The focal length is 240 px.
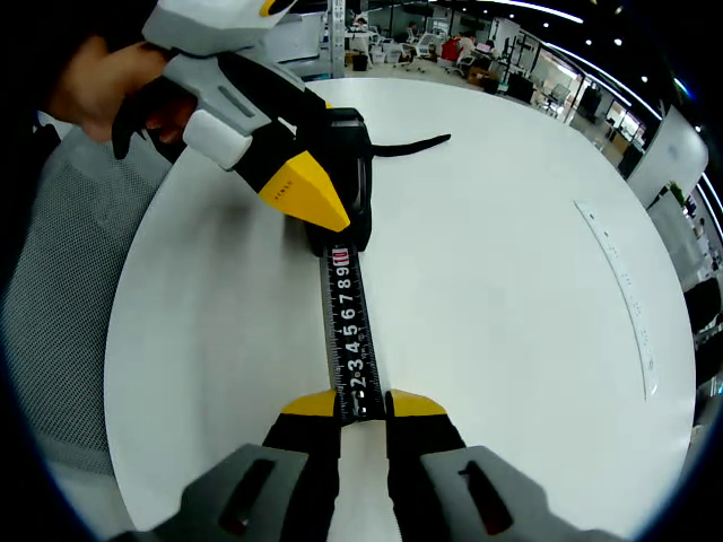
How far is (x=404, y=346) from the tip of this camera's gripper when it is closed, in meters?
0.03

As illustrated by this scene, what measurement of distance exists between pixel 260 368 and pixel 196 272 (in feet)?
0.32

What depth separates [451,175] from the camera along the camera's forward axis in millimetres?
221

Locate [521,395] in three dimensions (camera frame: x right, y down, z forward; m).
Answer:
(0.105, 0.079, 0.122)

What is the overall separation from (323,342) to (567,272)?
0.753 feet

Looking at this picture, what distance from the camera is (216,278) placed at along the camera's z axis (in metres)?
0.15

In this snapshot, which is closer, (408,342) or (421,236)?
(408,342)

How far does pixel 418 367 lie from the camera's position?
0.13 metres

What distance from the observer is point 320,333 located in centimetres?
14.1

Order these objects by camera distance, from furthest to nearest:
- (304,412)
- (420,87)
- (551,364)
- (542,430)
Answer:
1. (420,87)
2. (551,364)
3. (542,430)
4. (304,412)

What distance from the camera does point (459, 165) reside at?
0.762 ft

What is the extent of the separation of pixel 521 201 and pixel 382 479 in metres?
0.28

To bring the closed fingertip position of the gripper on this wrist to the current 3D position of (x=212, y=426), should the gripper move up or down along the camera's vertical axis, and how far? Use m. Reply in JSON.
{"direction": "down", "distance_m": 0.032}

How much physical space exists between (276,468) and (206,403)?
4.14 inches

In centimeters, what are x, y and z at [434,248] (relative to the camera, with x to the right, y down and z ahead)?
(5.1, -2.3, 17.4)

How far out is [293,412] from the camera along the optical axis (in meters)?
0.08

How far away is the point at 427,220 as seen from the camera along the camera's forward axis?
187mm

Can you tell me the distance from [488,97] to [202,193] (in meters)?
0.67

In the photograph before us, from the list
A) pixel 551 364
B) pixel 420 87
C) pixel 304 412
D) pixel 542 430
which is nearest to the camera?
pixel 304 412

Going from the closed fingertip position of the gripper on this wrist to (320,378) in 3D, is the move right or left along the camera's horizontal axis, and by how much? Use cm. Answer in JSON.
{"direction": "left", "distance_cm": 3.1}

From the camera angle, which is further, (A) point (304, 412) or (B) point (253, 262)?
(B) point (253, 262)

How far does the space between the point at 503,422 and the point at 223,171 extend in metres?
0.35

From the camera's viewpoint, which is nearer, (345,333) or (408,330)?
(345,333)

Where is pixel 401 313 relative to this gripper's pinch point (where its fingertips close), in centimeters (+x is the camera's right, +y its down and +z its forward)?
(1.8, -4.0, 2.4)

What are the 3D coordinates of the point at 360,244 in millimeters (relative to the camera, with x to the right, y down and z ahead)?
(-3, -23, 159)

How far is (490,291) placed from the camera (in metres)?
0.16

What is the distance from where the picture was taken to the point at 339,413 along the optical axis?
95mm
